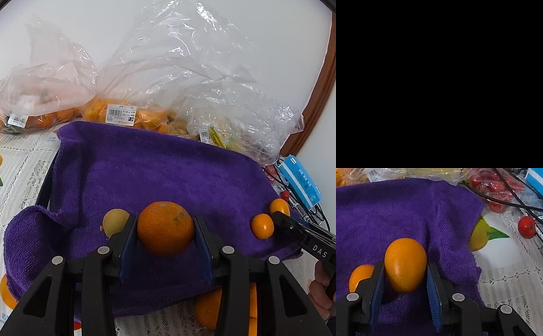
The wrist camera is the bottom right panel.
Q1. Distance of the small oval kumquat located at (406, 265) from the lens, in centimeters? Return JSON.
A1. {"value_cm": 10.7}

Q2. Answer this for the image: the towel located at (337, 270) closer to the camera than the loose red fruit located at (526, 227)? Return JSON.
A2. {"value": true}

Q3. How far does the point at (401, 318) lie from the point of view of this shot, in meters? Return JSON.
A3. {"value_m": 0.123}

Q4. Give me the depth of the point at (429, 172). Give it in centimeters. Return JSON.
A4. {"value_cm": 19.1}

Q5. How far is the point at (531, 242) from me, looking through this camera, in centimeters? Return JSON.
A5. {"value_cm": 18.2}

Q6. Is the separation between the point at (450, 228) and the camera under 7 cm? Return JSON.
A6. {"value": false}

